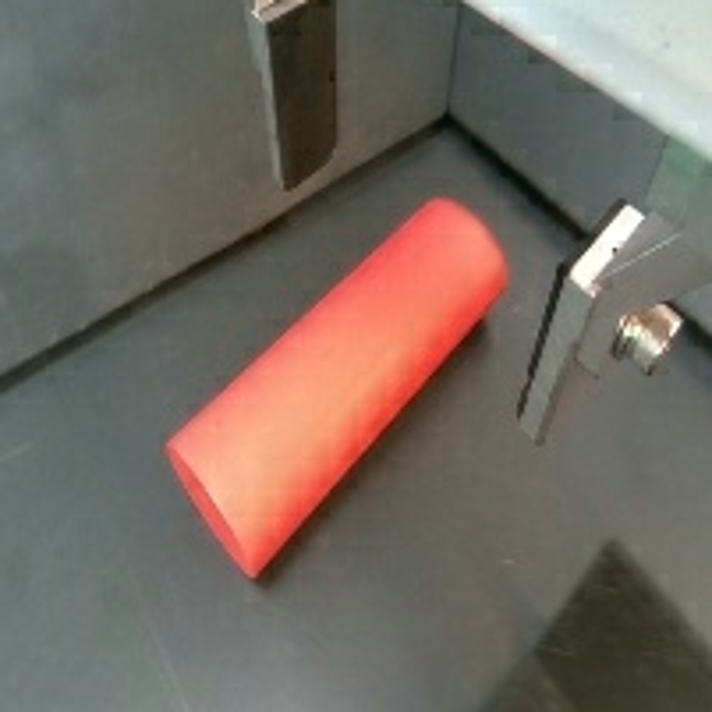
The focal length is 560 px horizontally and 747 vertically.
<question>Give the 3D distance separating pixel (302,699) and pixel (256,384).</question>
<answer>about 8.6 centimetres</answer>
<question>If you stretched a string from pixel (207,441) straight to pixel (366,706), how long would it be?</question>
<answer>about 8.8 centimetres</answer>
<question>How far from the camera would you say pixel (207,441) is?</question>
<answer>about 19.7 centimetres</answer>
<question>i need the depth for pixel (366,706)</question>
<answer>about 18.5 centimetres</answer>
<question>how far away is pixel (603,441) from the camera in this shot</question>
<answer>about 23.6 centimetres</answer>
